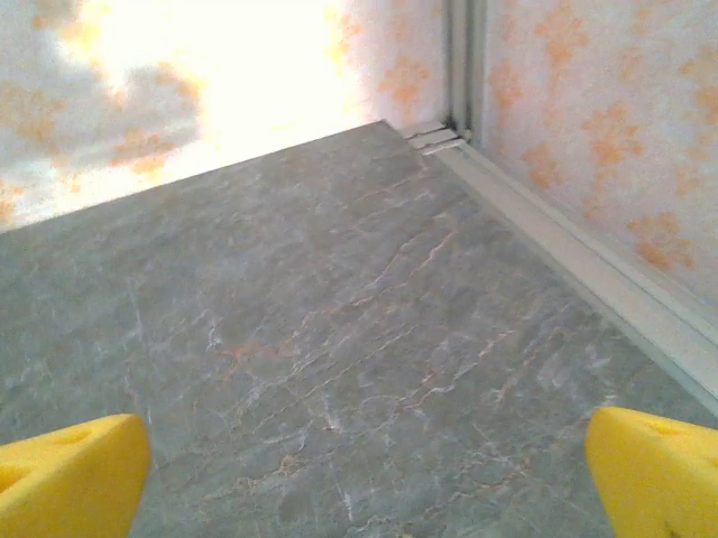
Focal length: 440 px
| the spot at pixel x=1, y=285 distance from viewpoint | 361 mm. |
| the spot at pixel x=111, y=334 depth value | 300 mm. |
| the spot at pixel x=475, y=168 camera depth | 437 mm. |
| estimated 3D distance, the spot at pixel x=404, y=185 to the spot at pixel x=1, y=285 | 350 mm. |
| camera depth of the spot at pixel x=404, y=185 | 392 mm. |
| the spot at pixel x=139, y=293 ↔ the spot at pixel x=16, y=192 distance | 206 mm. |
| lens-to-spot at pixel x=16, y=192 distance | 416 mm. |
